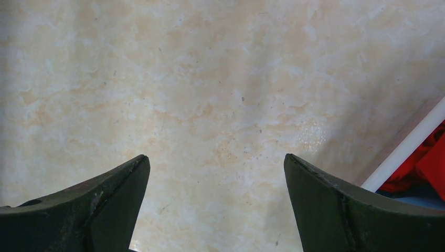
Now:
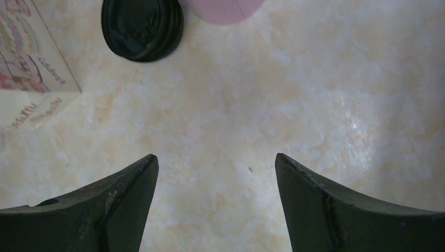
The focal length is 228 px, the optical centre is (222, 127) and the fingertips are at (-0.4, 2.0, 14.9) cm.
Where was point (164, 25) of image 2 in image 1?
out of view
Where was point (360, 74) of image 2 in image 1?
[352, 74]
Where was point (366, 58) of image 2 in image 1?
[361, 66]
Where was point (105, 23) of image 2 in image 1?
out of view
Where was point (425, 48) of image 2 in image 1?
[398, 80]
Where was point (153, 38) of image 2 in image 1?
out of view
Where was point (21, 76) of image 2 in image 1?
out of view
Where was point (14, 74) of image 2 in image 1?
out of view
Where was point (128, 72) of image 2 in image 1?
out of view
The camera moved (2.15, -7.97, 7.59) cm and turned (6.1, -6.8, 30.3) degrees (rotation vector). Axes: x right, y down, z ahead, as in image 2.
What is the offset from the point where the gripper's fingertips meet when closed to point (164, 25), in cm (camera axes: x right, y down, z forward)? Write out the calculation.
Same point in image 1: out of view, so can't triangulate
Depth ~ 24.2 cm
Right of the camera ~ -6.3 cm
Down from the camera ~ -11.0 cm
Offset = (right, down, depth) - fingertips = (-6.3, -11.0, 24.2) - (-0.4, 2.0, 14.9) = (-5.9, -13.0, 9.3) cm
Would closing now pinch that exact spot? no
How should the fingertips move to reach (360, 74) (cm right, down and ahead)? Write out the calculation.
Same point in image 1: (352, 74)
Lens distortion: small
Corrected for the turn = (352, 74) rotated by (-6.1, 6.8, -30.3) degrees = (343, 28)
Disparity in y = 28 - 74 = -46 px
Pixels from centre = 28 - 127 = -99 px
Depth = (focal length * move down - pixels from centre * move ahead) / disparity = (228 * (-7.97) - (-99) * 7.59) / (-46) = (-1817.16 - (-751.41)) / (-46) = -1065.75 / (-46) = 23.2 cm
Right of the camera ~ 14.2 cm
Down from the camera ~ -5.5 cm
Offset = (right, down, depth) - fingertips = (14.2, -5.5, 23.2) - (-0.4, 2.0, 14.9) = (14.6, -7.5, 8.3) cm
Would closing now pinch that exact spot? no
